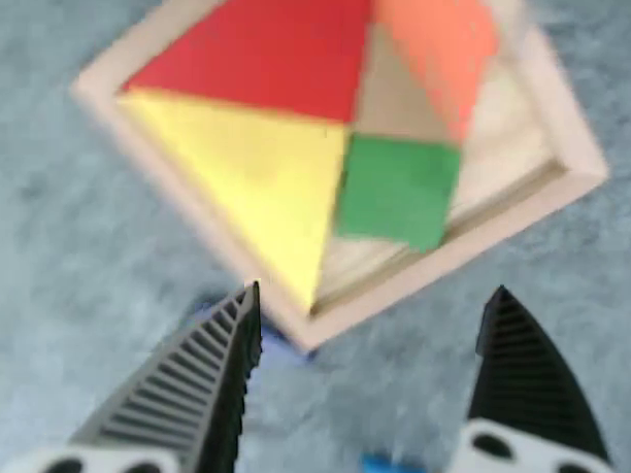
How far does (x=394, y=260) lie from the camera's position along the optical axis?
0.169 meters

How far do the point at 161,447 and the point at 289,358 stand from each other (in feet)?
0.374

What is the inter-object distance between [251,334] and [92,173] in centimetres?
8.7

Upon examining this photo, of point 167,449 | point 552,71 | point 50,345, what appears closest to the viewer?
point 167,449

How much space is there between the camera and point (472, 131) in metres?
0.153

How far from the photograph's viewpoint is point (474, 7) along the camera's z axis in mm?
134

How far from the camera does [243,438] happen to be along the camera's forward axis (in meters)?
0.202

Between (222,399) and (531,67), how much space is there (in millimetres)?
127

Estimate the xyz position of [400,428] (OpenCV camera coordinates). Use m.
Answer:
(0.037, 0.083, 0.202)

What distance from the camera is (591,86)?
15.1cm

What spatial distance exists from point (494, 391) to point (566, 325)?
117mm

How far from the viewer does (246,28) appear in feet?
0.441

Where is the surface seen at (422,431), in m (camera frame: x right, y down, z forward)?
(0.046, 0.084, 0.203)

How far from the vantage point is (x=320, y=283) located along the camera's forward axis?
0.173 meters

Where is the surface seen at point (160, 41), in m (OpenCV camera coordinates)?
(-0.045, -0.057, 0.137)

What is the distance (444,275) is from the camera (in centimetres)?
17.5

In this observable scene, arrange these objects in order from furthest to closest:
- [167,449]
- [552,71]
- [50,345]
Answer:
[50,345] > [552,71] > [167,449]

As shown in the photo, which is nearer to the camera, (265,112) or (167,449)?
(167,449)

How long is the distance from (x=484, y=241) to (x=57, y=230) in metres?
0.149

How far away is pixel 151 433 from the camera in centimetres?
7.8

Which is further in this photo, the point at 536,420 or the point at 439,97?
the point at 439,97

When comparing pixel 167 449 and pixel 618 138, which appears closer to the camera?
pixel 167 449

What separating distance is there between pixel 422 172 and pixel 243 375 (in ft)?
0.282
